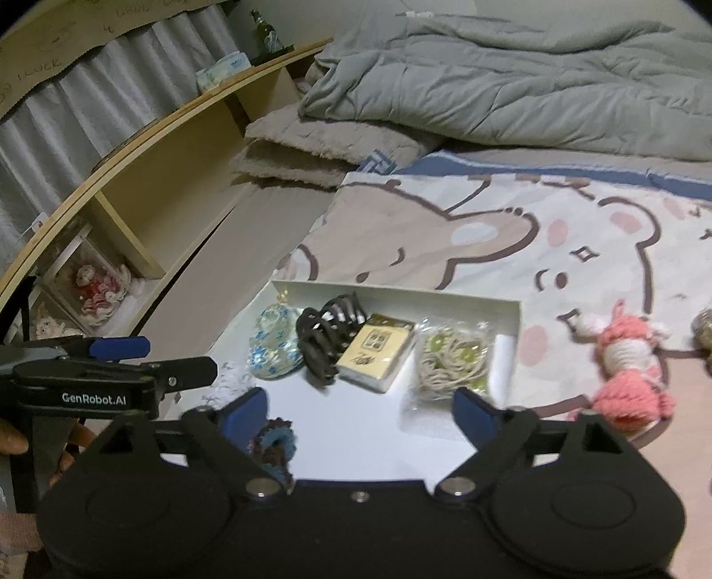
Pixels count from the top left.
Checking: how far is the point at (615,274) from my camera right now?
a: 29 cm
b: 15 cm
a

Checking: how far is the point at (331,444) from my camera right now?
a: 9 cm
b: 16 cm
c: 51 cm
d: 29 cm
d

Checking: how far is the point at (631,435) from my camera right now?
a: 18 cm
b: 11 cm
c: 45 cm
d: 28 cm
a

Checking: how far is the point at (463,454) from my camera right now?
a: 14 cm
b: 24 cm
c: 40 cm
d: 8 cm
b

